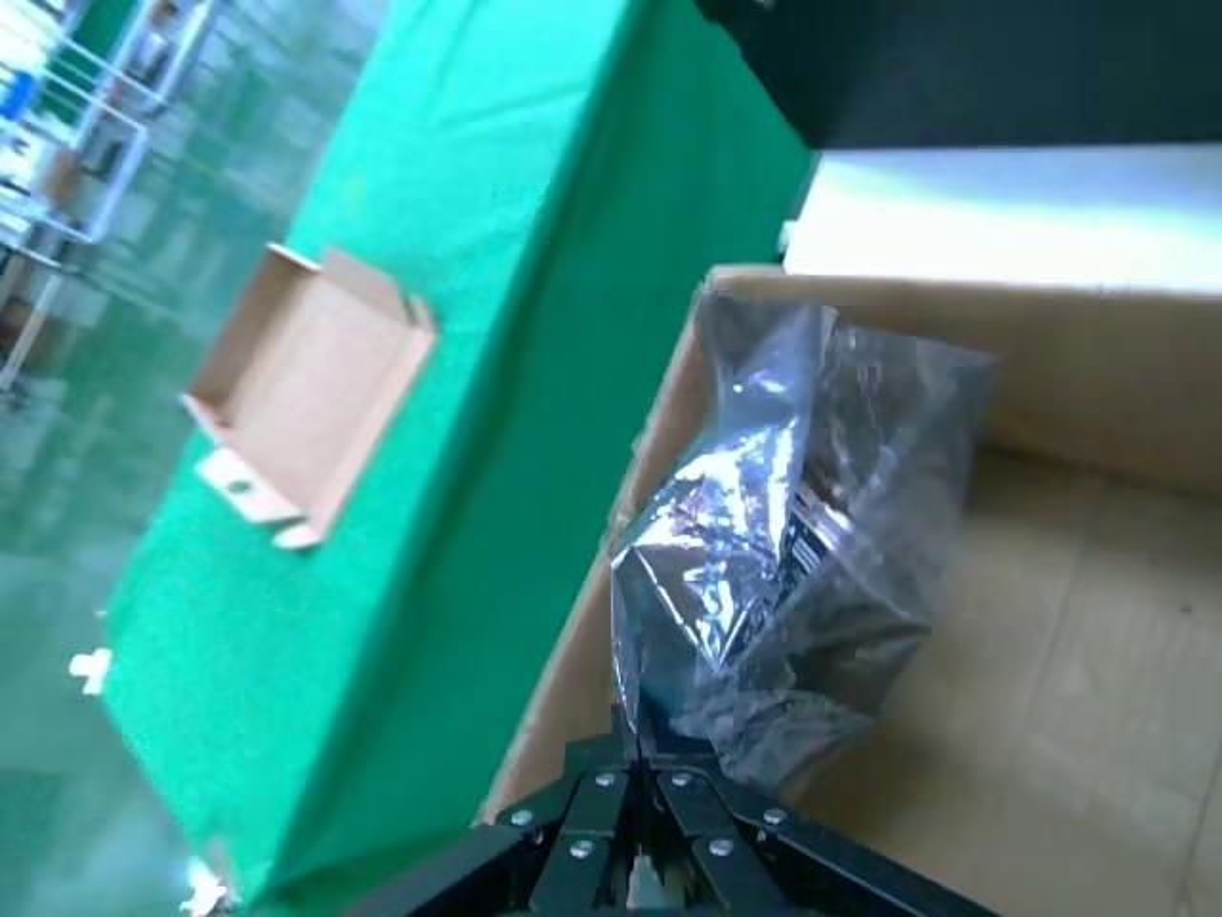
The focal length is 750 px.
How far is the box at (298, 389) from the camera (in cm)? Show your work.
Real span: about 29.4 cm
Opposite edges: (233, 505), (367, 267)
Span in pixels = sqrt((367 - 233)^2 + (505 - 267)^2) = 273 px
Depth = focal length * real span / span in pixels = 750 * 29.4 / 273 = 80.8 cm
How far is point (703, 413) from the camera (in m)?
0.305
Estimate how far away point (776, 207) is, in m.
0.912
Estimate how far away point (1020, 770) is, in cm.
31.2
